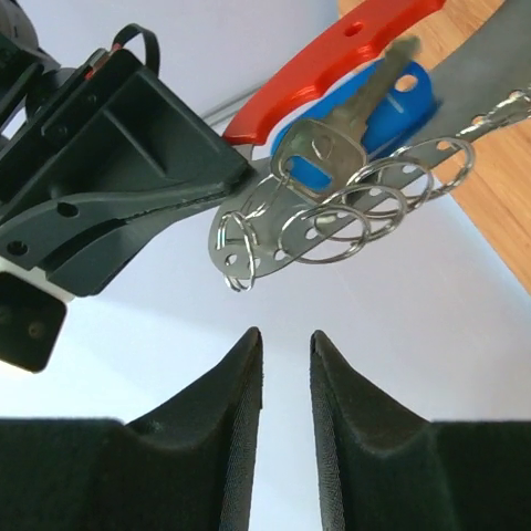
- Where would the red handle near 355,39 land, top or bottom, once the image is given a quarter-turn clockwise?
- bottom
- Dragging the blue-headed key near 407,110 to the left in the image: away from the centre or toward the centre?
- toward the centre
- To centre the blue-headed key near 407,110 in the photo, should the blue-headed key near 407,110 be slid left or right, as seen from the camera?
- left
